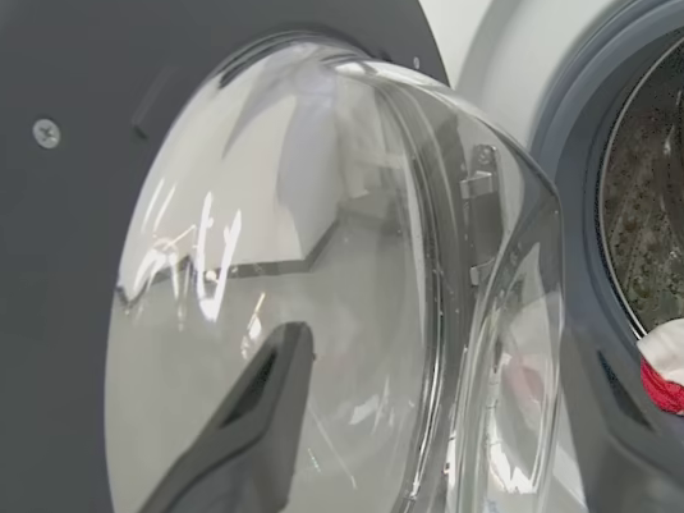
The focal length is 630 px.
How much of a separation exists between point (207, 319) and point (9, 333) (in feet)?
0.20

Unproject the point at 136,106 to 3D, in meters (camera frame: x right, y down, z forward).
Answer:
(-0.062, -0.045, 0.202)

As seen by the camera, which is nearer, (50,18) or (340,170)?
(50,18)

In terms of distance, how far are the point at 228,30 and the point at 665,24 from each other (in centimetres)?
25.5

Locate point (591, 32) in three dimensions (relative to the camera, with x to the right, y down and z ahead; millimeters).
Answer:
(159, -143, 392)

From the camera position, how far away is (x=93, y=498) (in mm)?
185

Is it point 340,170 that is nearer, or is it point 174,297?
point 174,297

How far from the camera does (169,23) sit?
21.4 cm

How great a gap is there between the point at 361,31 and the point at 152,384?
0.661ft

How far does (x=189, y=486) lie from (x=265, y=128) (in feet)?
0.60

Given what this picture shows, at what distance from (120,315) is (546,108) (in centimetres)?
34.2

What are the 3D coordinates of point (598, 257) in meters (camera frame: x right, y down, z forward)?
(0.215, 0.001, 0.505)

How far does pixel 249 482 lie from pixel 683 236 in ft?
2.53

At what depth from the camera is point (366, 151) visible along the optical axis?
0.887ft

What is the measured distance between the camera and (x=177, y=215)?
21.0cm

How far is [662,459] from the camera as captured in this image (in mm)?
72

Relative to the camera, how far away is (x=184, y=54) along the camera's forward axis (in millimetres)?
219

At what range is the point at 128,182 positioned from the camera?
0.20 meters

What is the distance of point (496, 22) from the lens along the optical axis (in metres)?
0.45

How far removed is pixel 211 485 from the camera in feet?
0.25
